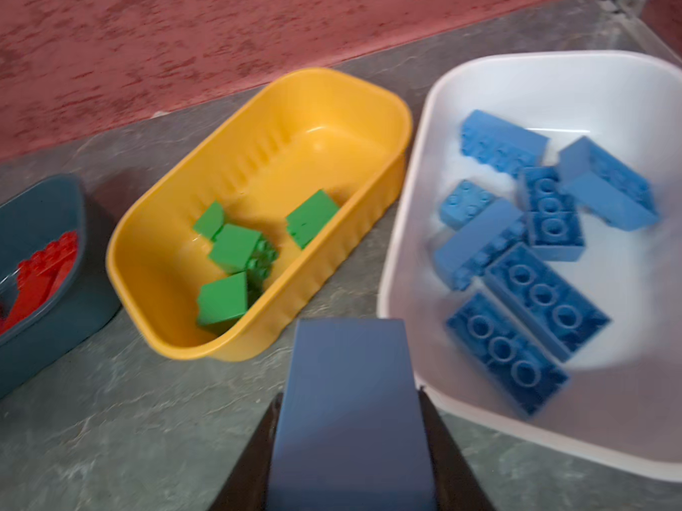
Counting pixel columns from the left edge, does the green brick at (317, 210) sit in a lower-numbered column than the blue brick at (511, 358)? Yes
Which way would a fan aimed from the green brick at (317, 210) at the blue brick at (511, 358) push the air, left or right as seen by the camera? Right
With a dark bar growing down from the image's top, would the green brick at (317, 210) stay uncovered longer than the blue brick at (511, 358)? No
